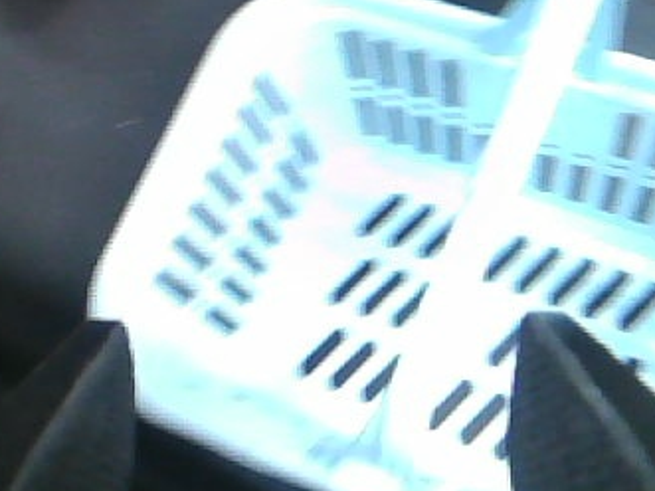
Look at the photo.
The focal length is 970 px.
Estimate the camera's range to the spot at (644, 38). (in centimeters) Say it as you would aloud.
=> Fifty-six centimetres.
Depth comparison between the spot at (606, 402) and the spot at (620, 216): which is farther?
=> The spot at (620, 216).
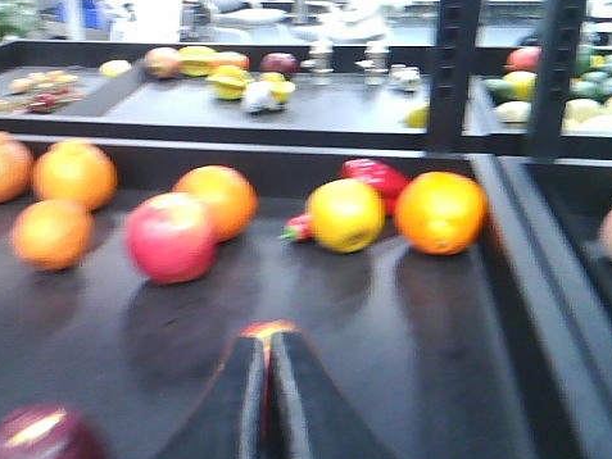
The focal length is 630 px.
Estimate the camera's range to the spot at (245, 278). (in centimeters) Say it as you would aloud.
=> Sixty-nine centimetres.
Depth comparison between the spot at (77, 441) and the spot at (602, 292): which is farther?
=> The spot at (602, 292).
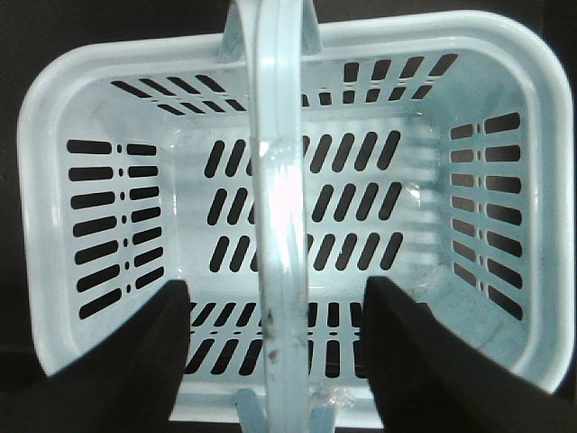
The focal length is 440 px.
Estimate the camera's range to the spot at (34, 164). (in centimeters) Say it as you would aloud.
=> Twenty-five centimetres.
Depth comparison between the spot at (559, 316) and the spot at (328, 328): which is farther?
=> The spot at (328, 328).
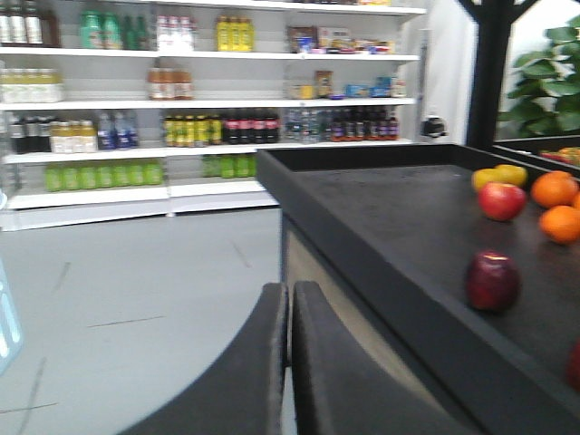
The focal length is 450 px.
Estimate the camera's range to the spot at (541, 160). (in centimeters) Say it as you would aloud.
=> One hundred thirty-six centimetres.
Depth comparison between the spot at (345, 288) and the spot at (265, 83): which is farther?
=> The spot at (265, 83).
